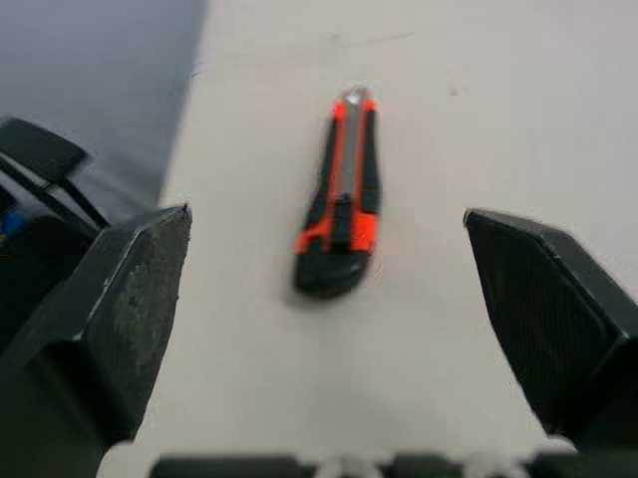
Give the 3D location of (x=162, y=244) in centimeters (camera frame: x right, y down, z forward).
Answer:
(-3.2, 0.1, 8.0)

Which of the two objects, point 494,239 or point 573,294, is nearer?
point 573,294

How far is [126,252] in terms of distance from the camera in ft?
0.22

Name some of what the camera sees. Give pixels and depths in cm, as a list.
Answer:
- knife (342, 189): 22.0 cm

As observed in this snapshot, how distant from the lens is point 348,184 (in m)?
0.22

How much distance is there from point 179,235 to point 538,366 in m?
0.08

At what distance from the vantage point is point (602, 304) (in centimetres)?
5.8

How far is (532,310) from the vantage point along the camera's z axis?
0.07 m

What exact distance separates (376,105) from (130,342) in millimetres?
267

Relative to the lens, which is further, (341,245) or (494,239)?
(341,245)

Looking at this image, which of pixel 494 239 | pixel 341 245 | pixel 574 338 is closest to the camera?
pixel 574 338

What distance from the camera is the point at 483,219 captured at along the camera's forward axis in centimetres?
9.2

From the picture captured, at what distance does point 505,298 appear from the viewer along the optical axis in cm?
8.0

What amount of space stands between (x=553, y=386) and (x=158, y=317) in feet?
0.24

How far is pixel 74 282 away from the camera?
60 millimetres

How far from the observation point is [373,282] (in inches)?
7.39

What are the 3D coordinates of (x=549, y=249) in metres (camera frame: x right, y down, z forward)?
(0.041, 0.002, 0.069)
